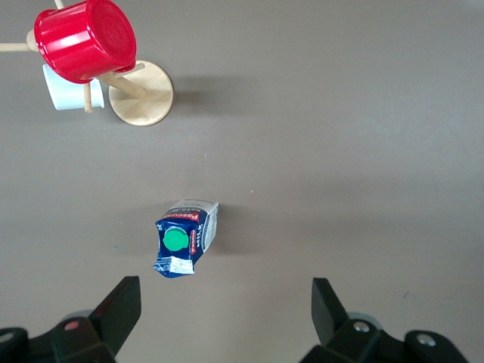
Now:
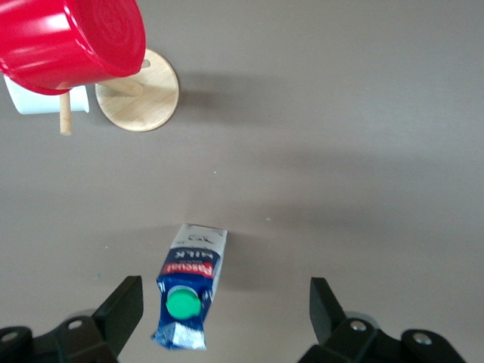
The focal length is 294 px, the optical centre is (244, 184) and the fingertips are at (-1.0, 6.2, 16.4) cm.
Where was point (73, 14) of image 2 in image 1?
[92, 30]
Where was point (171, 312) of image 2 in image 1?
[166, 245]
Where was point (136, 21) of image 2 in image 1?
[128, 32]
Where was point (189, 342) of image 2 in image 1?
[182, 270]
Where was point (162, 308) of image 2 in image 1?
[160, 243]
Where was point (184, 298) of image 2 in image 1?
[176, 234]
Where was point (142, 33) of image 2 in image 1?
[133, 41]
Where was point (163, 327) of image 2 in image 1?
[162, 259]
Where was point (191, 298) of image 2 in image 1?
[181, 234]
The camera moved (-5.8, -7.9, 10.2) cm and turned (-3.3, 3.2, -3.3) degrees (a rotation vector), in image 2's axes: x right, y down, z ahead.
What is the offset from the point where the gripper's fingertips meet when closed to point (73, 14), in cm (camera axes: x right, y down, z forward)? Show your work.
Match in image 1: (92, 30)
Lens distortion: small, but the shift is too small to rely on once the turn is undone
Estimated depth ≈ 15.4 cm
Right of the camera = (x − centre x) × depth / focal length = (73 − 244) × 15.4 / 294 = -9.0 cm
Down from the camera = (y − centre y) × depth / focal length = (14 − 184) × 15.4 / 294 = -8.9 cm
Offset = (right, down, depth) − fingertips = (-9.0, -8.9, 15.4) − (-1.0, 6.2, 16.4) = (-8.0, -15.1, -1.0) cm
Would closing now pinch that exact spot? no
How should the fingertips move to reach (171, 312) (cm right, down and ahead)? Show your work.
Match in image 1: (166, 245)
Lens distortion: small
Without the rotation = (166, 245) rotated by (3.3, -3.2, 3.3) degrees = (146, 223)
Parallax in y = 223 − 312 = -89 px
Pixels from centre = 223 − 184 = 39 px
Depth = (focal length × move down − pixels from centre × move ahead) / parallax = (294 × (-7.9) − 39 × 10.2) / (-89) = (-2322.6 − 397.8) / (-89) = -2720.4 / (-89) = 30.6 cm
Right of the camera = (x − centre x) × depth / focal length = (171 − 244) × 30.6 / 294 = -7.6 cm
Down from the camera = (y − centre y) × depth / focal length = (312 − 184) × 30.6 / 294 = 13.3 cm
Offset = (right, down, depth) − fingertips = (-7.6, 13.3, 30.6) − (-1.0, 6.2, 16.4) = (-6.6, 7.1, 14.2) cm
Would closing now pinch that exact spot? no
